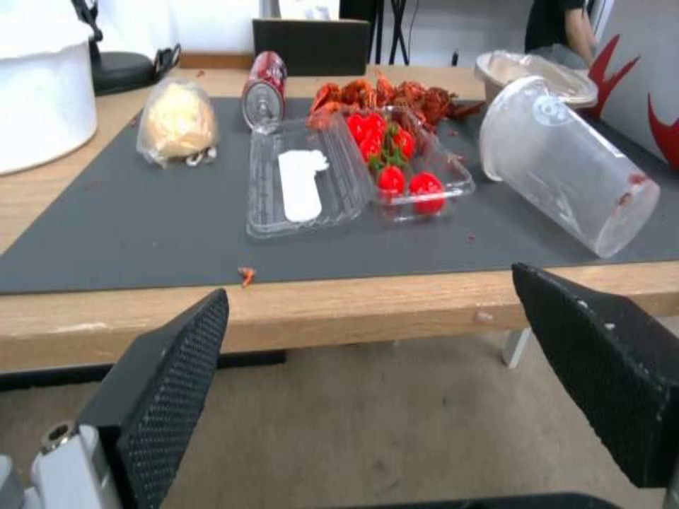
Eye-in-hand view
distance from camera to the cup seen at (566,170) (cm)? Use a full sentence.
The cup seen at (566,170) has a depth from the camera of 29.8 cm.

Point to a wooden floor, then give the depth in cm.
I can't answer that: there isn't a wooden floor in the photo.

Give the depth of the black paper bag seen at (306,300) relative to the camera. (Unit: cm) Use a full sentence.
I don't see any black paper bag in this image.

